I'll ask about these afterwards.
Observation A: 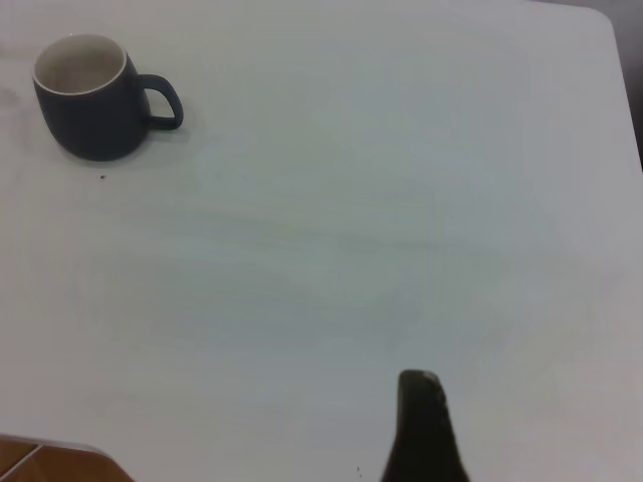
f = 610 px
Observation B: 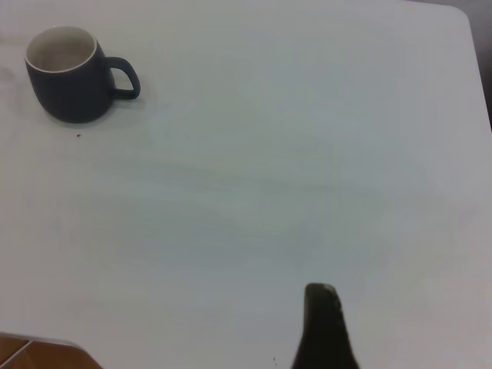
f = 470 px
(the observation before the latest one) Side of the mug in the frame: left.
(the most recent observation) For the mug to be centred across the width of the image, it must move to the right.
